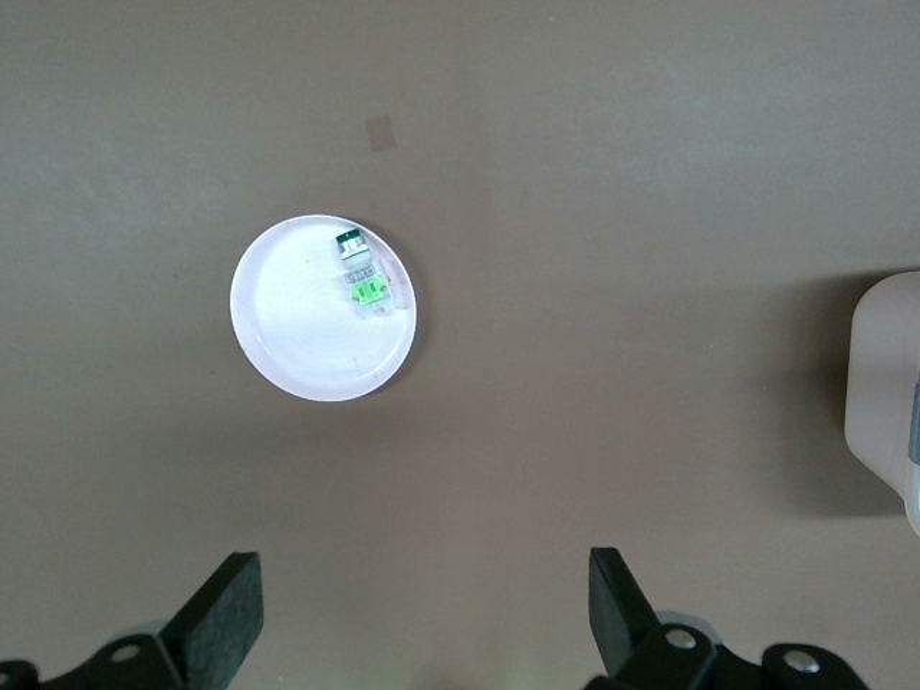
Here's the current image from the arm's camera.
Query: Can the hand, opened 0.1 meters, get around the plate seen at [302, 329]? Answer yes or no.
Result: No
